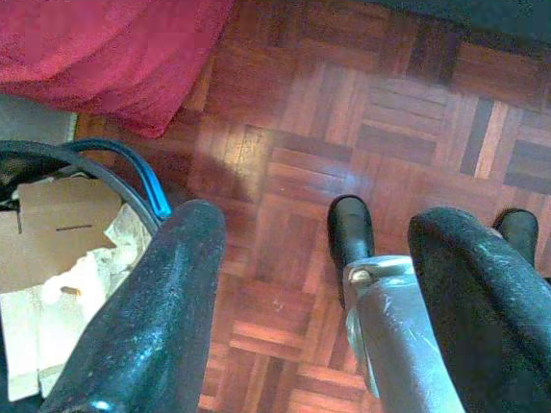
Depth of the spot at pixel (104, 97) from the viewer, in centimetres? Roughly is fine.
44
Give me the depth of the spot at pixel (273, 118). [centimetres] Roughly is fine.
64
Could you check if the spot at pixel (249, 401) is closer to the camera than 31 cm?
No.
